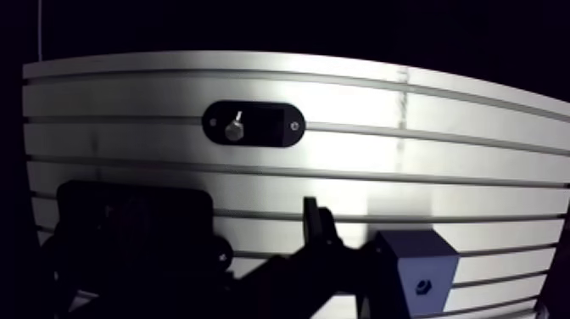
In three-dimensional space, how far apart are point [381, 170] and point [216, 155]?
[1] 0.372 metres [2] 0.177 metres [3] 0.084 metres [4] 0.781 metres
2

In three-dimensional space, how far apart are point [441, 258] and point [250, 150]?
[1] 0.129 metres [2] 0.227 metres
2

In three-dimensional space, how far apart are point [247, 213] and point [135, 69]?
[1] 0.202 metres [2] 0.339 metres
1

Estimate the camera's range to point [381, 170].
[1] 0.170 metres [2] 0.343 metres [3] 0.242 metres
2

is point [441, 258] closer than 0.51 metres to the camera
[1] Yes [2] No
1

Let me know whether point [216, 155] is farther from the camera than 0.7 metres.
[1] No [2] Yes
1

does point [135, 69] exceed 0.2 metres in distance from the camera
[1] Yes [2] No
1

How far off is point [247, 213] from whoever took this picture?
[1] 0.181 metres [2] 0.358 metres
2

